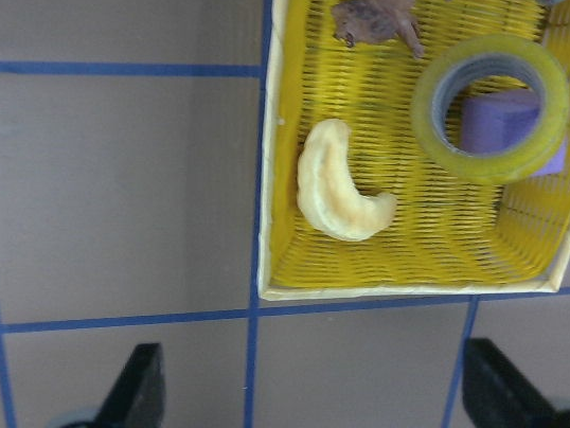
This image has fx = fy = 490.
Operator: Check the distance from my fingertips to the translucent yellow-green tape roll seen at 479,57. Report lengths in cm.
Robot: 30.1cm.
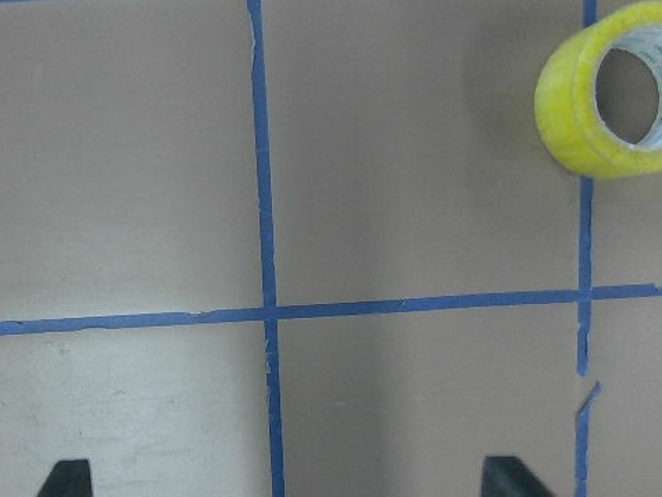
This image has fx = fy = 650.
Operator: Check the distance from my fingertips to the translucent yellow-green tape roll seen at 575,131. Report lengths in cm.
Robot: 38.3cm.
